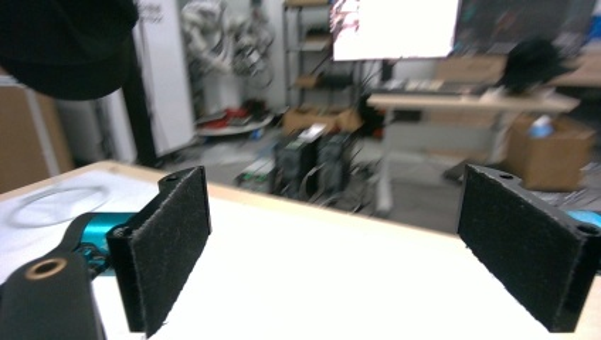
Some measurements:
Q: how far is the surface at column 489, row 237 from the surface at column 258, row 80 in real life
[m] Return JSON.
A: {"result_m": 3.765}
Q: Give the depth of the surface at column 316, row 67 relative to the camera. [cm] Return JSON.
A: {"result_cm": 346.1}
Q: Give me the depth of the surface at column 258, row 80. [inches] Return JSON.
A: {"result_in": 143.8}
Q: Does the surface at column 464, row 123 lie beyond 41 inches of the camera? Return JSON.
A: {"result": true}
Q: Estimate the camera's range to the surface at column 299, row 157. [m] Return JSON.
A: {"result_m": 1.704}
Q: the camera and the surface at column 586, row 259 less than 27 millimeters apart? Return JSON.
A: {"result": false}
